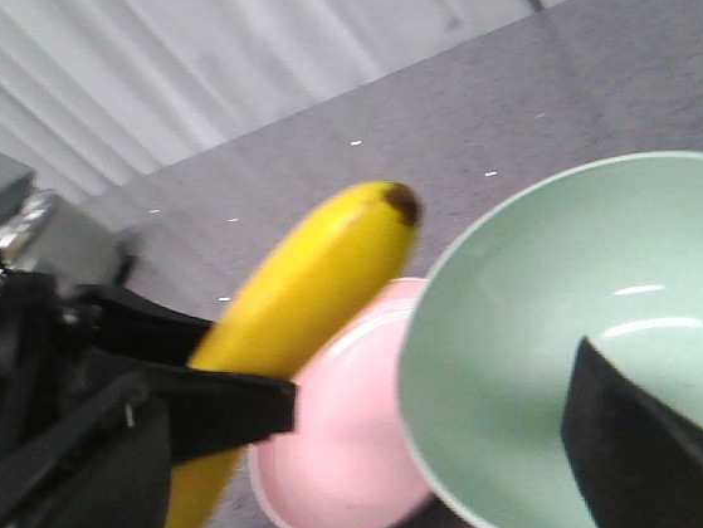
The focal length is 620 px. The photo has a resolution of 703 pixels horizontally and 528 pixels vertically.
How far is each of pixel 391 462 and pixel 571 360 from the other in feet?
0.437

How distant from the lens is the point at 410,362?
1.071ft

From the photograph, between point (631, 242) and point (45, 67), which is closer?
point (631, 242)

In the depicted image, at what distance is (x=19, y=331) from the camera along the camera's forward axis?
209 millimetres

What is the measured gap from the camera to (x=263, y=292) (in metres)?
0.228

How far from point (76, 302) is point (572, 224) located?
255 millimetres

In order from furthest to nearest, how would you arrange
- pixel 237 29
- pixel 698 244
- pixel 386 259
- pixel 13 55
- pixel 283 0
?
pixel 13 55
pixel 237 29
pixel 283 0
pixel 698 244
pixel 386 259

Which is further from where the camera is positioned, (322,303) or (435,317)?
(435,317)

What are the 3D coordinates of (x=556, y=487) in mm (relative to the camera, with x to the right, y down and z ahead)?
(100, 108, 308)

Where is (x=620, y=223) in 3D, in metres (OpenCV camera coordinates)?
(0.145, -0.022, 0.335)

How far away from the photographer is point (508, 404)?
34.5 cm

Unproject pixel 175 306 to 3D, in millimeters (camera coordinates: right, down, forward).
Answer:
(-218, 52, 772)

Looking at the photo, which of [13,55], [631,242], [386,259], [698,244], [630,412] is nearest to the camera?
[630,412]

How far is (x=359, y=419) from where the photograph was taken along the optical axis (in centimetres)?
44.8

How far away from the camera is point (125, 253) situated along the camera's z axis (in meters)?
1.006

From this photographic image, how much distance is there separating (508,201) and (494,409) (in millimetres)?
114

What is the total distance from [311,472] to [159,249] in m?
0.580

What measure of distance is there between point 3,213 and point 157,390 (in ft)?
0.346

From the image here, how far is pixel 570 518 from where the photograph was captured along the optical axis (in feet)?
0.941

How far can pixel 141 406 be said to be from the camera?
0.106 metres

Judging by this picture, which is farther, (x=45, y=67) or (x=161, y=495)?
(x=45, y=67)

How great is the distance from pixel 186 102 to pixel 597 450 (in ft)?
3.292

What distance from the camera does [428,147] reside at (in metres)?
0.645
